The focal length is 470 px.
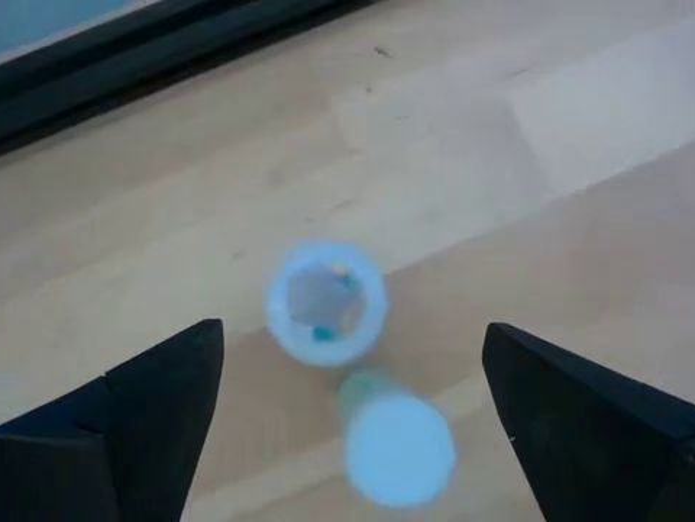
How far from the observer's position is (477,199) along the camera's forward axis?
0.184 m

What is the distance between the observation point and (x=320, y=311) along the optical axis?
117 mm

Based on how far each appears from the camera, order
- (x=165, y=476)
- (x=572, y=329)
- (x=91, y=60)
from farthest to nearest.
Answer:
(x=572, y=329)
(x=91, y=60)
(x=165, y=476)

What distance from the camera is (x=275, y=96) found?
0.588 feet

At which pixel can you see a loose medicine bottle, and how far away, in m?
(326, 299), 0.117 m

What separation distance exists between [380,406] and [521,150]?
0.122m

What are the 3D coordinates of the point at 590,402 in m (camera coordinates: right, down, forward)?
(0.037, 0.022, 0.074)

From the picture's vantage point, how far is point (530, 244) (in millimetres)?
184

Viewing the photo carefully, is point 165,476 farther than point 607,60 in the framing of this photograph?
No

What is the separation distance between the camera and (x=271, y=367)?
17.2 cm

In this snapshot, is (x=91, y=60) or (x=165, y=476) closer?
(x=165, y=476)

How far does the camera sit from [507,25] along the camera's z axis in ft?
0.624

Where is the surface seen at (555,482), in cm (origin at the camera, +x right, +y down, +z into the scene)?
(3.6, 3.8, 8.3)

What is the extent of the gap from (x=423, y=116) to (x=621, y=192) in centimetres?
8.3

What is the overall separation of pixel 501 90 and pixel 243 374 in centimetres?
14.8

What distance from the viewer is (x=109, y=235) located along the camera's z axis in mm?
170

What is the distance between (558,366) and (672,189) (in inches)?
5.87

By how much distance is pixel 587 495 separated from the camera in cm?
7.5
